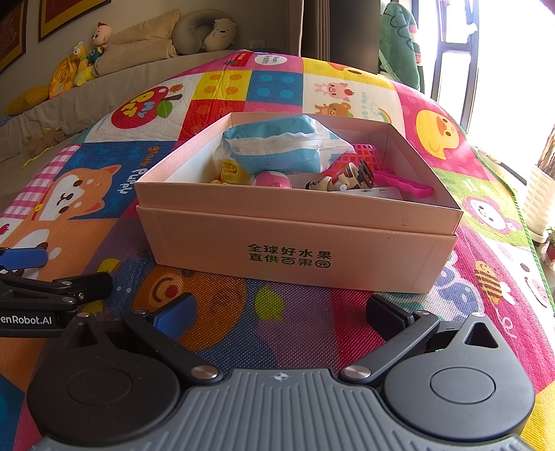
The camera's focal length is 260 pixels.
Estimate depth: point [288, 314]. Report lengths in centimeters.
15.1 cm
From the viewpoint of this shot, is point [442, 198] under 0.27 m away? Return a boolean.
true
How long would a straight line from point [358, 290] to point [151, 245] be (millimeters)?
146 mm
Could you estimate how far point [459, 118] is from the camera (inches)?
80.7 in
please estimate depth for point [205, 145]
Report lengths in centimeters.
23.0 cm
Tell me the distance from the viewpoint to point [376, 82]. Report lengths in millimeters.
455 mm
